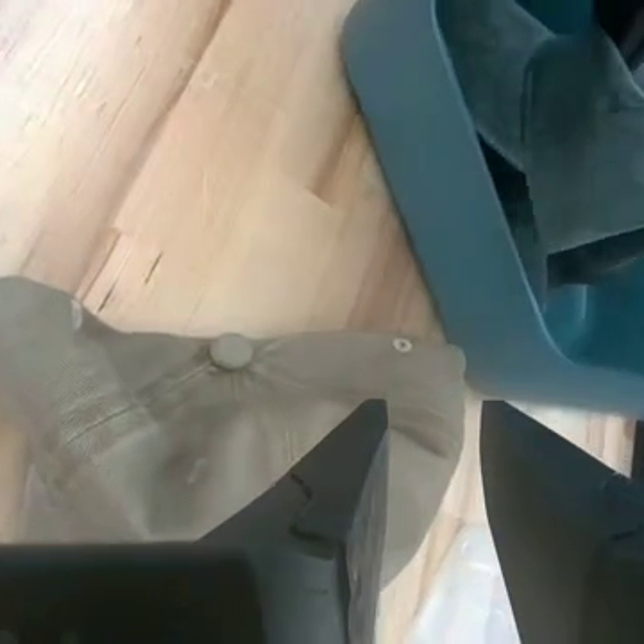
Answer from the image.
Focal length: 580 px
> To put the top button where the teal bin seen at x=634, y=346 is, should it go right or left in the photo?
right
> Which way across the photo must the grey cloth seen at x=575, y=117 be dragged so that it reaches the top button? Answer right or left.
left
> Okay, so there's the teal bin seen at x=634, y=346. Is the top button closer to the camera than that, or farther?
closer
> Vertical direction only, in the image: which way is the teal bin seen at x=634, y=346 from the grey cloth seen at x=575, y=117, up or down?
down
